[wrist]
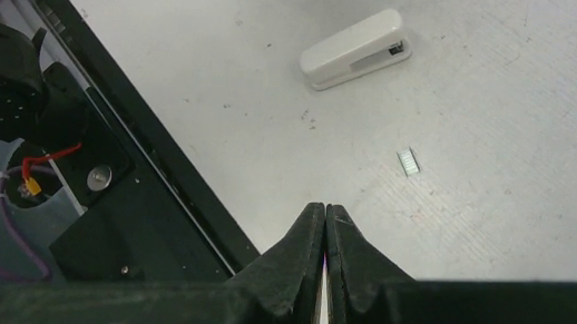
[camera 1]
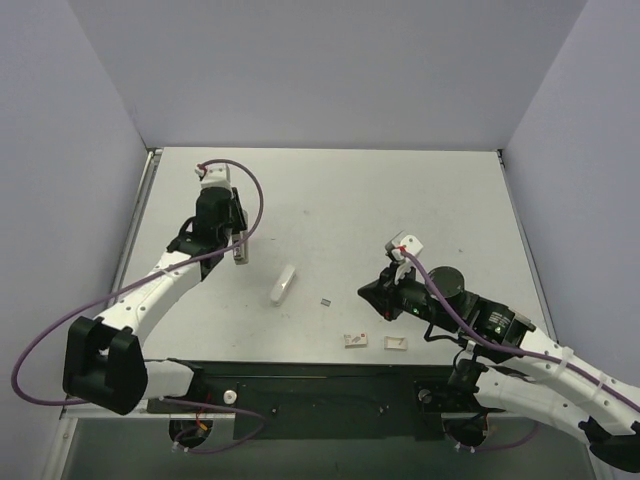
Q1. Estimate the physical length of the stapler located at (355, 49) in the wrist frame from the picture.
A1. It comes to about 10.3 cm.

